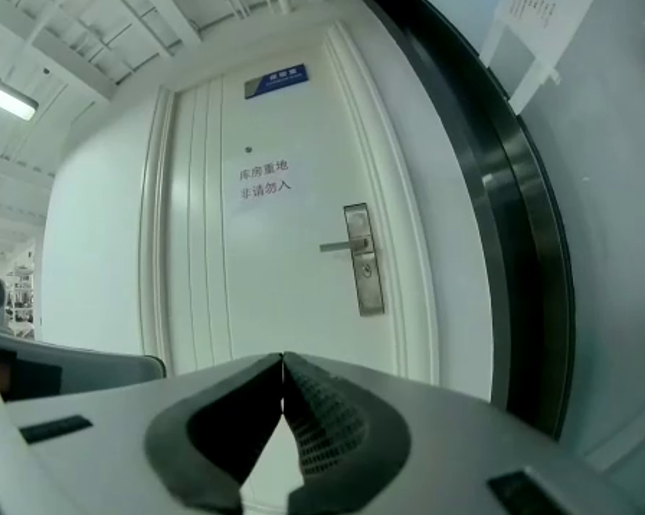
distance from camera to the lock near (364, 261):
0.637m.
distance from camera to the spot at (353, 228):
0.657m.
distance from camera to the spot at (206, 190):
0.752m.
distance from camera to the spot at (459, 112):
0.567m.
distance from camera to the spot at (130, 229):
0.740m.
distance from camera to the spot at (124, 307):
0.688m.
